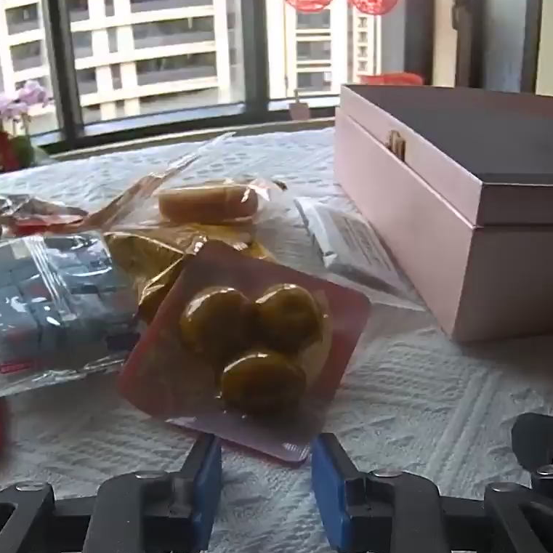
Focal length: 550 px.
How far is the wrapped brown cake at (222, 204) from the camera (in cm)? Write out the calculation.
Real span ≈ 5.6 cm
Endpoints: (158, 204), (259, 204)
Span in the image = 259 − 158 = 101 px
Depth = focal length × real span ÷ span in the image = 550 × 5.6 ÷ 101 = 30.5 cm
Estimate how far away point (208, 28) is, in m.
1.73
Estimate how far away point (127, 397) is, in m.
0.18
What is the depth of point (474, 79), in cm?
171.6
